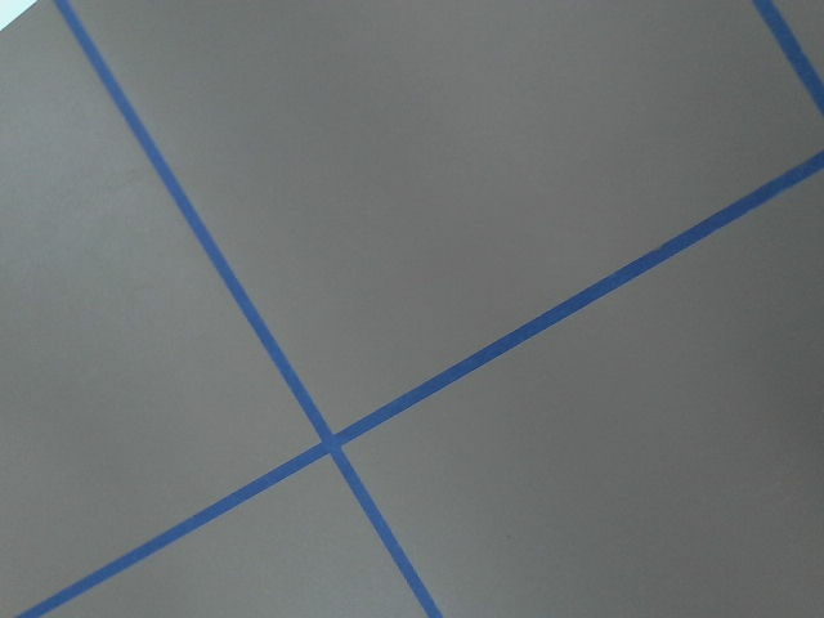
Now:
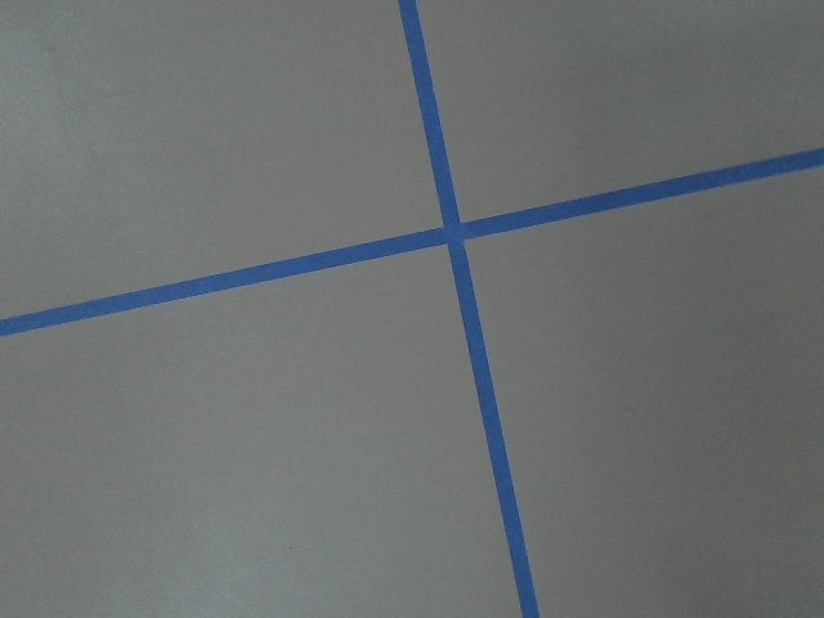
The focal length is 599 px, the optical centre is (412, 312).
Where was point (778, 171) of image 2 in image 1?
[559, 317]
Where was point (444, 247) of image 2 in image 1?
[329, 457]
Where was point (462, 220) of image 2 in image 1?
[334, 432]
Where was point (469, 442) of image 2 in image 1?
[400, 594]
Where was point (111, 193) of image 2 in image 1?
[86, 489]
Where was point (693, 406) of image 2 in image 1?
[560, 518]
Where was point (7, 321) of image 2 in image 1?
[52, 599]
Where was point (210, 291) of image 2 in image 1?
[177, 538]
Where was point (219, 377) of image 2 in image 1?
[206, 598]
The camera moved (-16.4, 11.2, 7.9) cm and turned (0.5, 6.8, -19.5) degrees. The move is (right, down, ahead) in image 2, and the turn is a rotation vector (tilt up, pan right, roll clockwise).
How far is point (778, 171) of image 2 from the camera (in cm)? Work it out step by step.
Same point in image 1: (559, 317)
Lens distortion: small
Corrected for the turn = (559, 317) rotated by (-0.5, -6.8, 19.5) degrees = (476, 358)
Disparity in x = 476 - 778 = -302 px
Pixels from centre = 476 - 412 = 64 px
Depth = (focal length × move right - pixels from centre × move ahead) / disparity = (599 × (-16.4) - 64 × 7.9) / (-302) = (-9823.6 - 505.6) / (-302) = -10329.2 / (-302) = 34.2 cm
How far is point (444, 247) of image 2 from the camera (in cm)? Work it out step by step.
Same point in image 1: (329, 457)
Lens distortion: small
Corrected for the turn = (329, 457) rotated by (-0.5, -6.8, 19.5) degrees = (210, 417)
Disparity in x = 210 - 444 = -234 px
Pixels from centre = 210 - 412 = -202 px
Depth = (focal length × move right - pixels from centre × move ahead) / disparity = (599 × (-16.4) - (-202) × 7.9) / (-234) = (-9823.6 - (-1595.8)) / (-234) = -8227.8 / (-234) = 35.2 cm
